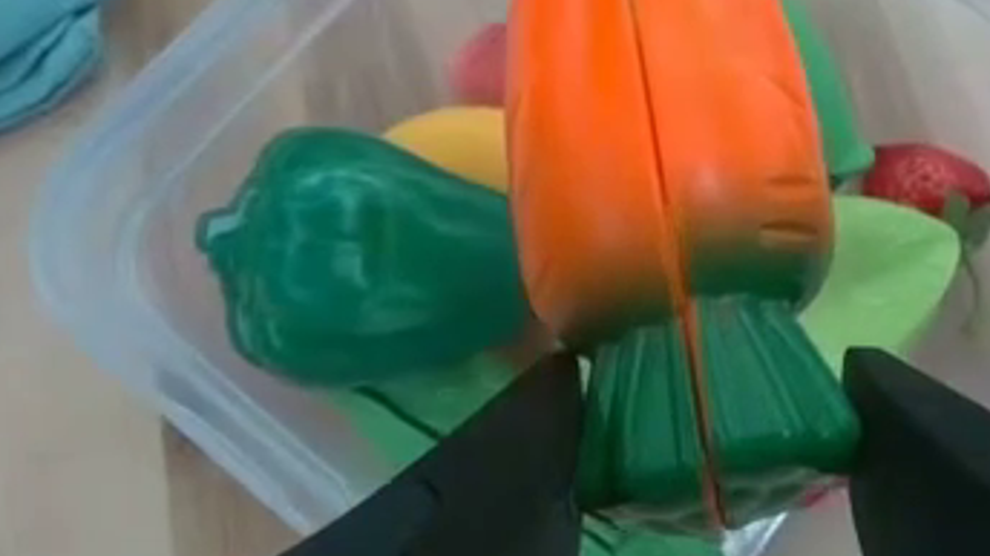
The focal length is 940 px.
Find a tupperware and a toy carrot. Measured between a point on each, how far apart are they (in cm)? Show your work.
Tupperware: pixel (962, 41), depth ≈ 26.4 cm
Toy carrot: pixel (663, 133), depth ≈ 9.6 cm
Offset in the image plane ≈ 10.1 cm
Depth offset = 26.4 − 9.6 = 16.8 cm
Straight-line distance = √(offset in the image plane² + depth offset²) = √(10.1² + 16.8²) = 19.6 cm
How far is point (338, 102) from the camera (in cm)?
24.5
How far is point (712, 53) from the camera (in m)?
0.099
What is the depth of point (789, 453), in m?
0.090
